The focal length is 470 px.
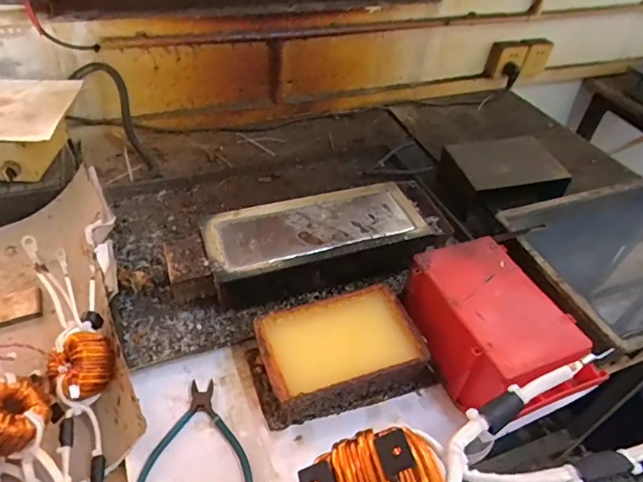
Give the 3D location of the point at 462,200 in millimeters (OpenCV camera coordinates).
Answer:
(282, -81, 927)

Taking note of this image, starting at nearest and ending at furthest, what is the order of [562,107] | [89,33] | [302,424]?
[302,424], [89,33], [562,107]

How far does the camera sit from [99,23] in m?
0.903

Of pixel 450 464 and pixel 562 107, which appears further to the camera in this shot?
pixel 562 107

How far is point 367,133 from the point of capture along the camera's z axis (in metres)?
1.215

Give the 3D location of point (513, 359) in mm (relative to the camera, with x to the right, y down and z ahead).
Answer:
(223, 138, 541)

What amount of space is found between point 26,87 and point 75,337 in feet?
1.757

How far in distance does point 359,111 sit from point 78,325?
2.831 ft

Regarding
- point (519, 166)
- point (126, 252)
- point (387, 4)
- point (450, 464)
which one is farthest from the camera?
point (387, 4)

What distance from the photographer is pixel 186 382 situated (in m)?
0.615

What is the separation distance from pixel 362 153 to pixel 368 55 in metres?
0.307

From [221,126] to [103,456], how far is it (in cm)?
76.2

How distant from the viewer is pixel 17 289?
72.0 centimetres

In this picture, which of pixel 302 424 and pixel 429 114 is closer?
pixel 302 424

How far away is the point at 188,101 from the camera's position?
3.497ft

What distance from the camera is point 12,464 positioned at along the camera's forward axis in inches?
19.91

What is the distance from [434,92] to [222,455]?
1.252 meters

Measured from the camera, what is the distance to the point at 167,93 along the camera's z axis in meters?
1.036

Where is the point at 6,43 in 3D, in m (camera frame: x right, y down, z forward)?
(-0.572, -0.358, 0.845)

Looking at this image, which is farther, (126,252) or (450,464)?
(126,252)

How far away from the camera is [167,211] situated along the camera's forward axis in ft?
2.778

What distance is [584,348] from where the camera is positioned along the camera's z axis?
550 mm

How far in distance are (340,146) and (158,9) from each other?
46.3 cm
